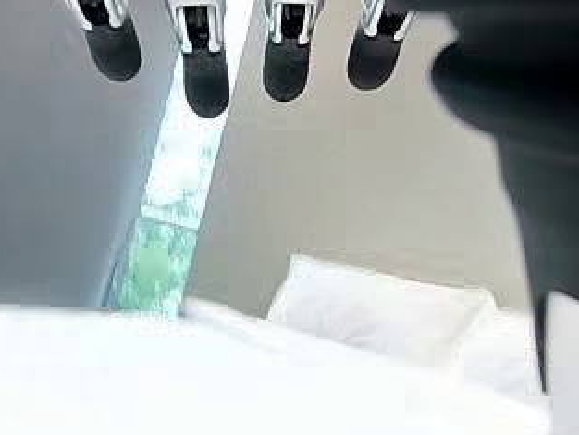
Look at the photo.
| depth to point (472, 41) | 68mm |
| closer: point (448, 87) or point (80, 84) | Point (448, 87) |
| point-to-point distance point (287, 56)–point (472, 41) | 117mm |
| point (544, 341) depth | 88mm |
